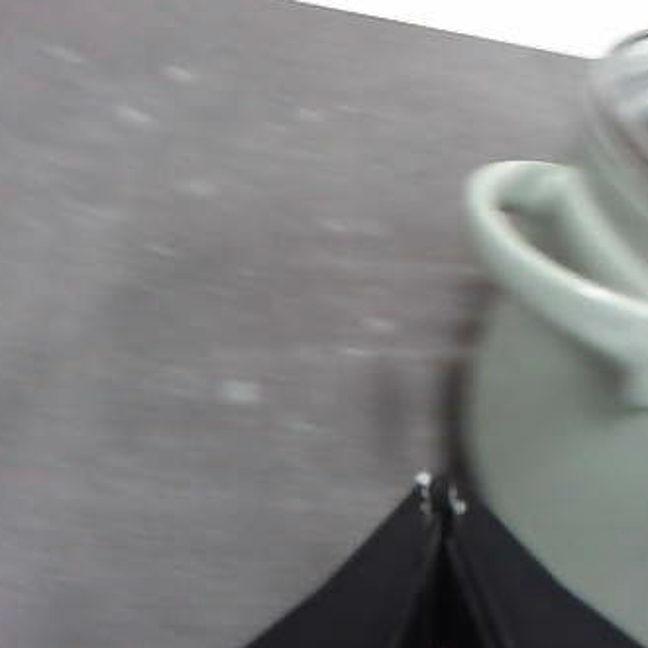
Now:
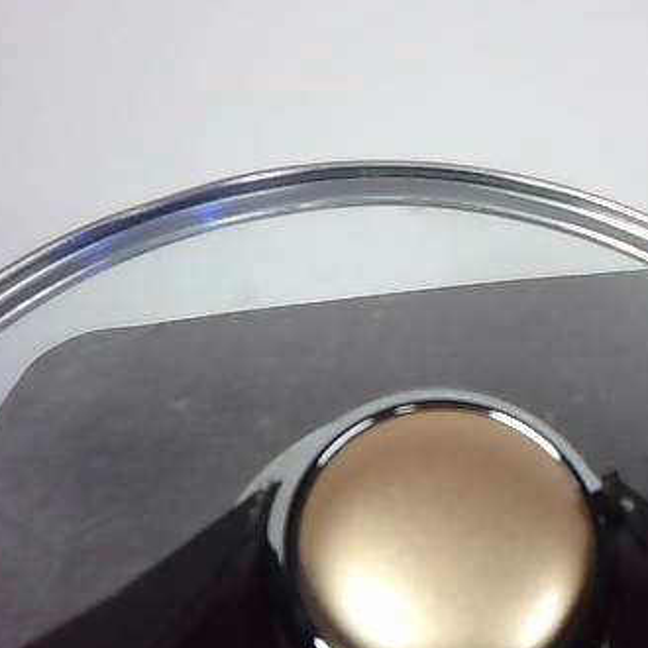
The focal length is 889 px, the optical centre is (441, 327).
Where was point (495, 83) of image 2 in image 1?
out of view
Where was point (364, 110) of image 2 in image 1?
out of view
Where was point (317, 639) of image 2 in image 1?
moved
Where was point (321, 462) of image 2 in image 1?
moved
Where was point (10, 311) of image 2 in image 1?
moved
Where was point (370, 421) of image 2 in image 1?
moved
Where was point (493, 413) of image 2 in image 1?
moved
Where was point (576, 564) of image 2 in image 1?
moved
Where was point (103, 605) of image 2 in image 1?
on the gripper
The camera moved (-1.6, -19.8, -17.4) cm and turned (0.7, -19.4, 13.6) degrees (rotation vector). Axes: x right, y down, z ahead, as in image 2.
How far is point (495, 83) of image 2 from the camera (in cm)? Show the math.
Same point in image 1: out of view, so can't triangulate
Estimated depth ≈ 79.5 cm
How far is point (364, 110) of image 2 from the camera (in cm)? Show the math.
Same point in image 1: out of view, so can't triangulate
Estimated depth ≈ 80.5 cm
